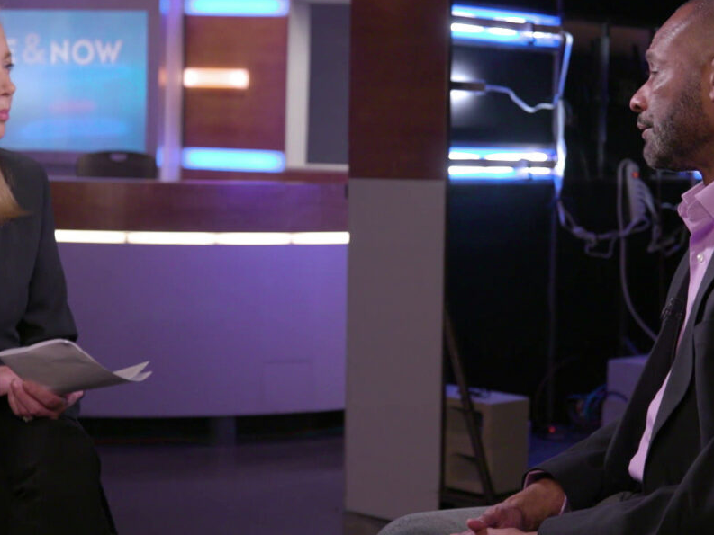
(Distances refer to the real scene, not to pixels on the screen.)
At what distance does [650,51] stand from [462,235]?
11.0 feet

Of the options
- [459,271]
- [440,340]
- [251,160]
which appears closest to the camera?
[440,340]

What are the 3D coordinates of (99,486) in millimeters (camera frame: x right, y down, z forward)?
(-441, 376, 2279)

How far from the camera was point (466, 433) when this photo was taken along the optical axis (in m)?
4.54

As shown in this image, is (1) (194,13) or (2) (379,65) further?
(1) (194,13)

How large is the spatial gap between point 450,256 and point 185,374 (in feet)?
4.50

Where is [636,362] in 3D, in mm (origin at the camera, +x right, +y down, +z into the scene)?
(1148, 392, 5491)

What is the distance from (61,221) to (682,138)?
409 cm

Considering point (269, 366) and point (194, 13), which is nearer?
point (269, 366)

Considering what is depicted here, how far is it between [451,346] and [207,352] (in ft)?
5.35

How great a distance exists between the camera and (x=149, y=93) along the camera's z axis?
8503mm

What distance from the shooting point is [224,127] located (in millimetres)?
8474

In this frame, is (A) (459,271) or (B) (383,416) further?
(A) (459,271)

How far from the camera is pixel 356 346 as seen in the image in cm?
448

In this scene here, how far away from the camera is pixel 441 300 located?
4.31 m

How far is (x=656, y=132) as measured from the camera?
6.03ft

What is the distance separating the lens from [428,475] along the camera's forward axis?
4.40m

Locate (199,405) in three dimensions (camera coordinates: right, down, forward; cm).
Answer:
(-67, 59, 569)

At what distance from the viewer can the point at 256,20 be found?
8307 millimetres

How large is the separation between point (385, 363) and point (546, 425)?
154 cm

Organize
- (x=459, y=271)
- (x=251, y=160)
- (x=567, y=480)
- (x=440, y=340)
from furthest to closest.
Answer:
(x=251, y=160) → (x=459, y=271) → (x=440, y=340) → (x=567, y=480)

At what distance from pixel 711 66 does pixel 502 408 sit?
2.87m

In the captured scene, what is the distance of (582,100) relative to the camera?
5.72 m
